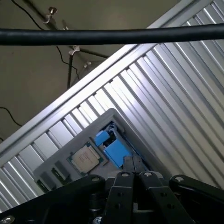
When you look at this picture and think about how far things are from the camera, which would you say is nearer, the small silver chip @ 85,159 or point 23,122?
[1] the small silver chip @ 85,159
[2] point 23,122
Answer: [1]
How far apart are the small silver chip @ 85,159 and the disk @ 117,150 in real space, point to point?
[1] 0.65 meters
[2] 0.33 meters
[3] 0.16 meters
[4] 1.30 meters
Answer: [3]
From the camera, how far is the disk @ 117,150?
[1] 0.12 meters
[2] 0.20 meters
Answer: [2]
Would point 173,79 be farther from the viewpoint than point 123,12?
[1] No
[2] Yes
Answer: [1]
how far apart point 178,172 and point 55,167
[1] 0.39 meters
[2] 0.65 meters
[3] 0.24 meters
[4] 1.07 meters
Answer: [3]
In this picture, how far from the camera is point 22,166?
[1] 0.24 meters
[2] 0.16 meters
[3] 0.37 meters
Answer: [3]
